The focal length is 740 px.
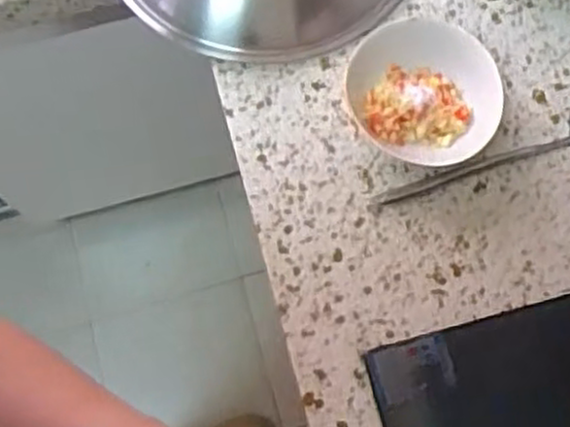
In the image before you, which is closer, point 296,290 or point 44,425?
point 44,425

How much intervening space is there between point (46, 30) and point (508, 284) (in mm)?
543

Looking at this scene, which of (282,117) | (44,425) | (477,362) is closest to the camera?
(44,425)

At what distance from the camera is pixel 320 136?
0.68m

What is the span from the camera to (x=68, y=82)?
3.249 ft

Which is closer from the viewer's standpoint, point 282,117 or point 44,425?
point 44,425

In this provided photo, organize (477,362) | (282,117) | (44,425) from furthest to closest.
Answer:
(282,117), (477,362), (44,425)

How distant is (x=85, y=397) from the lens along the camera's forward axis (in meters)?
0.41

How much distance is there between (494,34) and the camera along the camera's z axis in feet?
2.30

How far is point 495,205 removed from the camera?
2.151 feet

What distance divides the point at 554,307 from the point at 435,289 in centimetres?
9.9

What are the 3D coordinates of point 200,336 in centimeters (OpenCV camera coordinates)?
(-16.0, 23.4, 142.2)

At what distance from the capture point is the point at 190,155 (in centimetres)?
127.3

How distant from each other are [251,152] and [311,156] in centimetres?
5.4

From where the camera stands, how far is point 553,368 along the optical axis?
59.1 centimetres

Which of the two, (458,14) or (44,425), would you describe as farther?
(458,14)

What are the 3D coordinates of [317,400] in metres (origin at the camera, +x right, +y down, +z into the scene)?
(0.027, 0.154, 0.614)

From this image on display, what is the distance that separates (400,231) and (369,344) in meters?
0.10

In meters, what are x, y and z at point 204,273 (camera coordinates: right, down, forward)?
(-0.155, 0.115, 1.439)

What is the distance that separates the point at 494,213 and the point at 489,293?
0.07 metres

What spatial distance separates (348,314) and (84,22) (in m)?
0.43

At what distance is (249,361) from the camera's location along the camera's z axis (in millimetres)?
1409

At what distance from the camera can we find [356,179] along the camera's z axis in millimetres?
664
